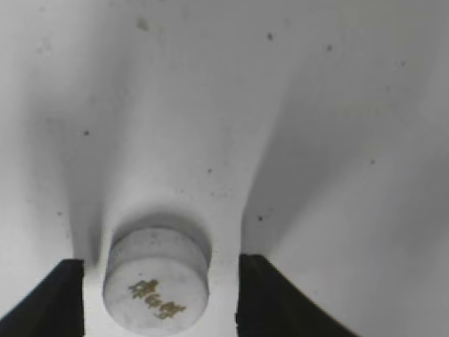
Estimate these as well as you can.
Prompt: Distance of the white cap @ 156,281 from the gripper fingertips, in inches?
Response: 0.2

